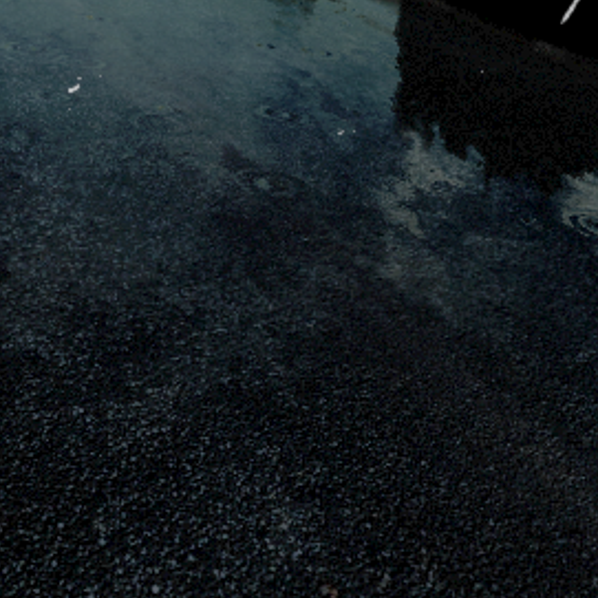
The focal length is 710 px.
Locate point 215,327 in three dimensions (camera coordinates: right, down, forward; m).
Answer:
(-0.24, 0.09, 1.98)

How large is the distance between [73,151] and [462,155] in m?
1.88

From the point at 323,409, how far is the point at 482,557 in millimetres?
517

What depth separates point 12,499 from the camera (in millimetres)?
1277

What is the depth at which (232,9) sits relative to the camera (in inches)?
229

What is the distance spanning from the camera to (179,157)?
3.03m

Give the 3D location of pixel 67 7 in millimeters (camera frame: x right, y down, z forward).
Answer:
(-1548, -1857, 4930)

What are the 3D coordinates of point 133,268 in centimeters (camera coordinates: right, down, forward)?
(-51, -9, 217)

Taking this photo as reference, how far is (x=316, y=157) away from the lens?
3.34 m

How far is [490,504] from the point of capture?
159cm

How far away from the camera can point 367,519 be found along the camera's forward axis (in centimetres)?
146

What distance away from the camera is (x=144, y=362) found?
5.78 feet

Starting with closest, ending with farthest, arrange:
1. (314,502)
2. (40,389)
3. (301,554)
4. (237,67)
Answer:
(301,554) < (314,502) < (40,389) < (237,67)

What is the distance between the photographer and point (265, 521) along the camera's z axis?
1.38 metres

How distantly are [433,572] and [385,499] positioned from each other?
0.66 feet

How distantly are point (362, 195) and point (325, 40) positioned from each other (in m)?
2.75

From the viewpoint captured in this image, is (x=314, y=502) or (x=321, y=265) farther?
(x=321, y=265)

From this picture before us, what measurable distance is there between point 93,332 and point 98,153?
1277 mm

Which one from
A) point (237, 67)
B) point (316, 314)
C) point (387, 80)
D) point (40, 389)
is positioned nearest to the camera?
point (40, 389)

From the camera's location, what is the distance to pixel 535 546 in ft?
4.93

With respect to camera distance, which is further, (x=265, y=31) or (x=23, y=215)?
(x=265, y=31)

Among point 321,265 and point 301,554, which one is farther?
point 321,265

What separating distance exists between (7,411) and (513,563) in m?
1.13
